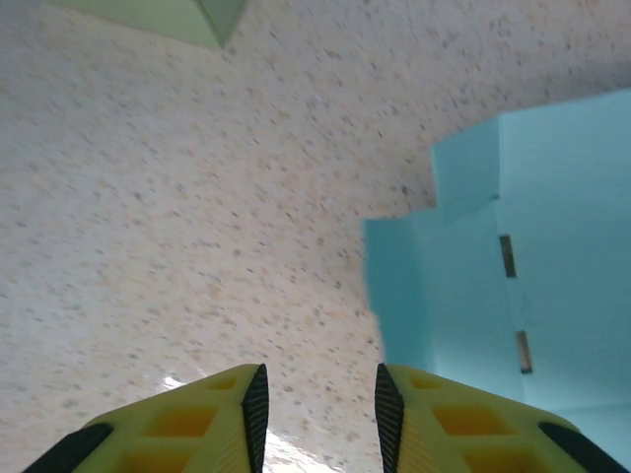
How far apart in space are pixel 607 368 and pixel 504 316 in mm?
49

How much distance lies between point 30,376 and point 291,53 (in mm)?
244

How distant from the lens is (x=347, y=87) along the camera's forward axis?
21.8cm

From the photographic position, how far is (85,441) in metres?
0.058

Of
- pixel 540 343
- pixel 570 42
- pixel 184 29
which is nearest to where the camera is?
pixel 540 343

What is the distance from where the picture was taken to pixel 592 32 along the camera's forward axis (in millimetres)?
200

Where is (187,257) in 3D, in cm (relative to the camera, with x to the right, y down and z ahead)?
(-7.3, 1.0, 21.8)

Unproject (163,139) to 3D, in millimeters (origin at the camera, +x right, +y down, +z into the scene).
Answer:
(-93, -61, 233)

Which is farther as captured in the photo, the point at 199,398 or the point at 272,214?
the point at 272,214

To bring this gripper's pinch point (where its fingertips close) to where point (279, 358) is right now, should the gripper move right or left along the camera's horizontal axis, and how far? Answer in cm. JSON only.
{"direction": "left", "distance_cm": 2.1}

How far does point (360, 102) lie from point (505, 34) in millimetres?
86

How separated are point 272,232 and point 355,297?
57mm

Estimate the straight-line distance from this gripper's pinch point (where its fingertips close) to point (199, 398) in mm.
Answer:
32

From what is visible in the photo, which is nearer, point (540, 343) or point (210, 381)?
point (210, 381)

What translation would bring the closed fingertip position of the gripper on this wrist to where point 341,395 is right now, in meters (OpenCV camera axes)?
(0.011, 0.043, 0.099)

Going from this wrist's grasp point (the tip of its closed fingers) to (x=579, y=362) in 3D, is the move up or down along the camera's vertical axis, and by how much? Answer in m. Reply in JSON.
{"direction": "down", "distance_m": 0.021}

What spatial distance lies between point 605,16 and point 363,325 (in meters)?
0.205

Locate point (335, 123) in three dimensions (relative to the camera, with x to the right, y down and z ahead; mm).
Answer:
(10, -65, 216)

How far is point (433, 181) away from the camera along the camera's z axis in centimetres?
20.2

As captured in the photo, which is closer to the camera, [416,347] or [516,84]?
[416,347]

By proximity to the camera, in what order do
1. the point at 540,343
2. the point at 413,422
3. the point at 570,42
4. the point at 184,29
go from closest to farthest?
the point at 413,422, the point at 540,343, the point at 570,42, the point at 184,29

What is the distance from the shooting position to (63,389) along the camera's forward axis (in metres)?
0.218

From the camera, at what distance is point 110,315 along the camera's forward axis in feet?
0.723

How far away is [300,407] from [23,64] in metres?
0.288

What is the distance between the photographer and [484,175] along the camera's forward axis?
17.6cm

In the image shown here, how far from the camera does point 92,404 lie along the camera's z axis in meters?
0.213

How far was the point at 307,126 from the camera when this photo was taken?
0.219 meters
